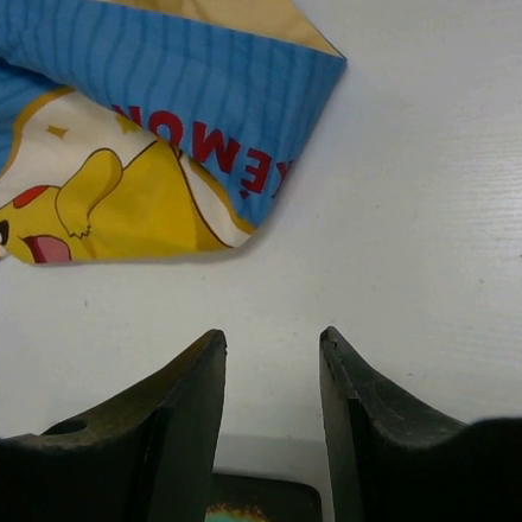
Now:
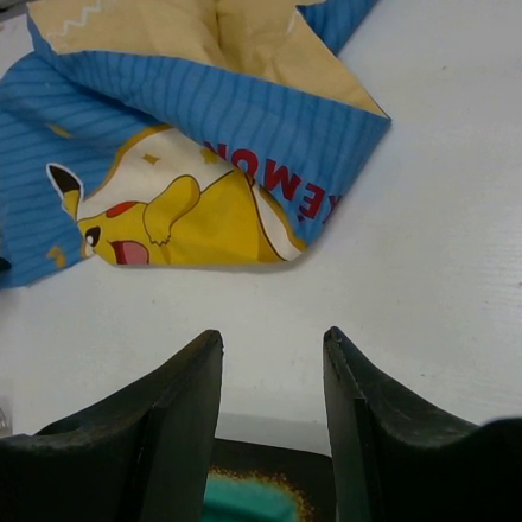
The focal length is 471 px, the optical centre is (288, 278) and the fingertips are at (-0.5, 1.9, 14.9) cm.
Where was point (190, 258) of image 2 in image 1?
[118, 250]
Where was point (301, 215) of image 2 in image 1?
[245, 190]
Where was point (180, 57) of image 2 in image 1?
out of view
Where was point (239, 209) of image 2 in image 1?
[167, 187]
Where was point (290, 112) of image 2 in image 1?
[217, 57]
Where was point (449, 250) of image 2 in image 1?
[430, 220]
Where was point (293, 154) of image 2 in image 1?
[227, 113]
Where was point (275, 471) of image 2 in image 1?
[247, 503]
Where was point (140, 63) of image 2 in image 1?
[15, 5]
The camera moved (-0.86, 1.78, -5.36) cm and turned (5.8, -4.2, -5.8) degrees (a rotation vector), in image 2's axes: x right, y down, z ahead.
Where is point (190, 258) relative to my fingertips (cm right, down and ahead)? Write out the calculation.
Match in image 1: (118, 250)
Lens distortion: small
Corrected for the turn = (118, 250) rotated by (-5.8, 4.2, 5.8) degrees = (158, 283)
Disparity in x = 158 - 190 = -32 px
Pixels from centre = 158 - 288 = -130 px
Depth = (focal length * move right - pixels from centre * move ahead) / disparity = (471 * (-0.86) - (-130) * (-5.36)) / (-32) = (-405.06 - 696.8) / (-32) = -1101.86 / (-32) = 34.4 cm
Right of the camera = (x - centre x) * depth / focal length = (190 - 288) * 34.4 / 471 = -7.2 cm
Down from the camera = (y - centre y) * depth / focal length = (258 - 278) * 34.4 / 471 = -1.5 cm
Offset = (right, down, depth) - fingertips = (-7.2, -1.5, 34.4) - (-0.5, 1.9, 14.9) = (-6.7, -3.4, 19.5) cm
Between the fingers? no
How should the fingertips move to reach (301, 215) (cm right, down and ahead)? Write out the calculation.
Match in image 1: (245, 190)
Lens distortion: small
Corrected for the turn = (245, 190) rotated by (-5.8, 4.2, 5.8) degrees = (287, 237)
Disparity in y = 237 - 215 = 22 px
Pixels from centre = 237 - 278 = -41 px
Depth = (focal length * move down - pixels from centre * move ahead) / disparity = (471 * 1.78 - (-41) * (-5.36)) / 22 = (838.38 - 219.76) / 22 = 618.62 / 22 = 28.1 cm
Right of the camera = (x - centre x) * depth / focal length = (301 - 288) * 28.1 / 471 = 0.8 cm
Down from the camera = (y - centre y) * depth / focal length = (215 - 278) * 28.1 / 471 = -3.8 cm
Offset = (right, down, depth) - fingertips = (0.8, -3.8, 28.1) - (-0.5, 1.9, 14.9) = (1.3, -5.7, 13.2) cm
Between the fingers? no
